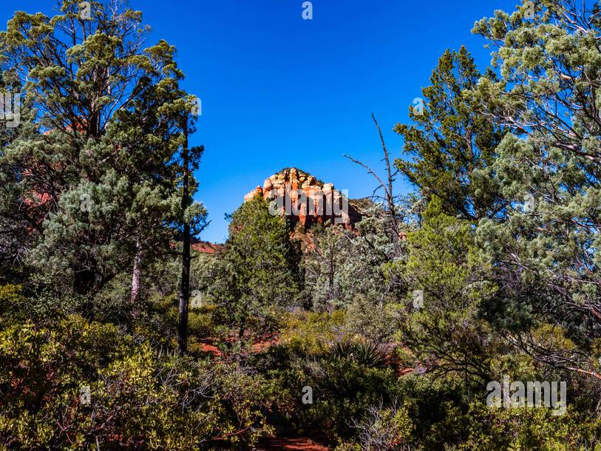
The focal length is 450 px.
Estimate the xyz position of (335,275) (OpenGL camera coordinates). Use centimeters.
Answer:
(266, -374, -3349)

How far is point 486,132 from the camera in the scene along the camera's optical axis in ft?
49.5

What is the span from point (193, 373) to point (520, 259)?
6832 millimetres

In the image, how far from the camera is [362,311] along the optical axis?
18859mm

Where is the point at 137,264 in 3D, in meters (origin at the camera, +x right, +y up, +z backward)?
(-5.21, -1.26, -14.54)

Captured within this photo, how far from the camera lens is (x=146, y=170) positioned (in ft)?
47.9

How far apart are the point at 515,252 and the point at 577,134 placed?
223cm

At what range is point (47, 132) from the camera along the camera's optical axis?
47.5 ft

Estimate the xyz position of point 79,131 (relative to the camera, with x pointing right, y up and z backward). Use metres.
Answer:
(-7.22, 3.06, -15.05)

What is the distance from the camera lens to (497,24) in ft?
29.8

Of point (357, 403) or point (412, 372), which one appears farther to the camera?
point (412, 372)

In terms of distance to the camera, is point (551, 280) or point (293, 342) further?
point (293, 342)

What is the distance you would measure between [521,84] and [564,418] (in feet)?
18.4

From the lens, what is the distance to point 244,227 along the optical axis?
17656 mm

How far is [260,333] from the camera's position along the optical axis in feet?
51.2

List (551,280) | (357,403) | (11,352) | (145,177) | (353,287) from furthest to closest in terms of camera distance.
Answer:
(353,287) → (145,177) → (357,403) → (551,280) → (11,352)

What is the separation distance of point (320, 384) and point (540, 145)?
8.40 metres

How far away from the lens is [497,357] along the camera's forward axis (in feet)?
36.2

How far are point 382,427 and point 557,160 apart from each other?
565 cm

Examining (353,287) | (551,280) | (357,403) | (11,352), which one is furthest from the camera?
(353,287)

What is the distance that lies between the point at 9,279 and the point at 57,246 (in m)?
2.72

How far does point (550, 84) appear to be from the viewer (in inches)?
288
